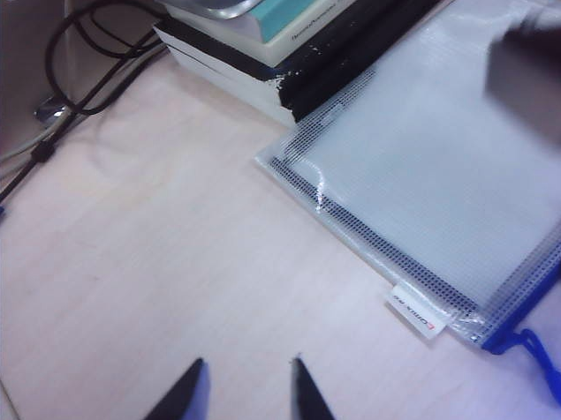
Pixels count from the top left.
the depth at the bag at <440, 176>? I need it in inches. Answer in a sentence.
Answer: It's roughly 12.4 inches from the lens.
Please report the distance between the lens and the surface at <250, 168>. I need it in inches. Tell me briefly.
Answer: Looks like 14.6 inches.
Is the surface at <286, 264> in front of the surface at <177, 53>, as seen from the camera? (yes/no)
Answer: yes
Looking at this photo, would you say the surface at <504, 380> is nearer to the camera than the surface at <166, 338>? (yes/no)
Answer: yes
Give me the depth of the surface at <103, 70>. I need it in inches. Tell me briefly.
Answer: 19.1 inches or so.
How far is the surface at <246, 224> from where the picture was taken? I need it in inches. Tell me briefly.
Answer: Somewhere near 13.3 inches.
